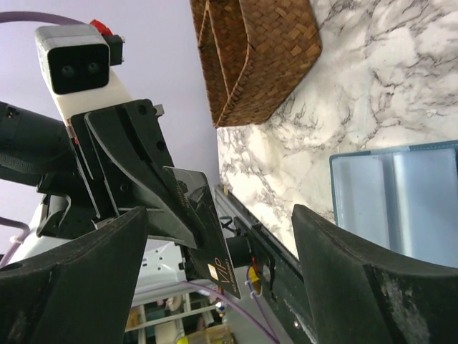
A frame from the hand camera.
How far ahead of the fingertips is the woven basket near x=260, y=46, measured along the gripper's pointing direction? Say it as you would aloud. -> nineteen centimetres
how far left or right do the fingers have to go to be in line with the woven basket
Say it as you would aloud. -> four centimetres right
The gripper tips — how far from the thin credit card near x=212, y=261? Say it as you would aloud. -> five centimetres
